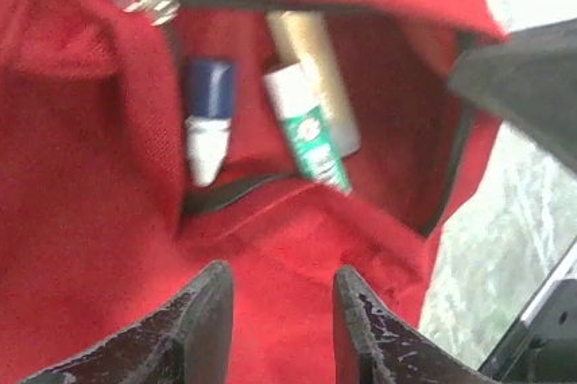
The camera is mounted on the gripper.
Depth-wise, along the approach, the blue-and-white pen at (205, 121) lies in front of the fingers by 95 millimetres.
The lateral move that lines the hand up with the green-and-white stick at (308, 128) is 6 millimetres to the right.
Along the gripper's pointing direction, the green-and-white stick at (308, 128) lies ahead of the fingertips by 109 millimetres.
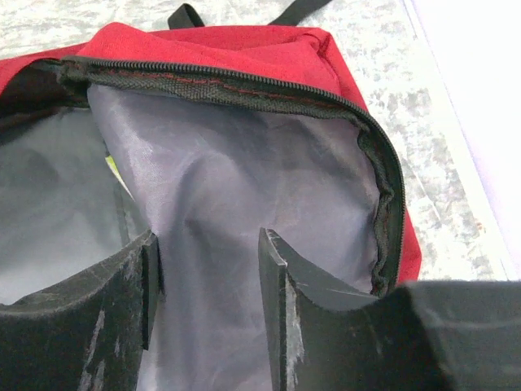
Depth-wise, along the approach, the black zip at (214, 72) lies in front of the fingers by 54 millimetres.
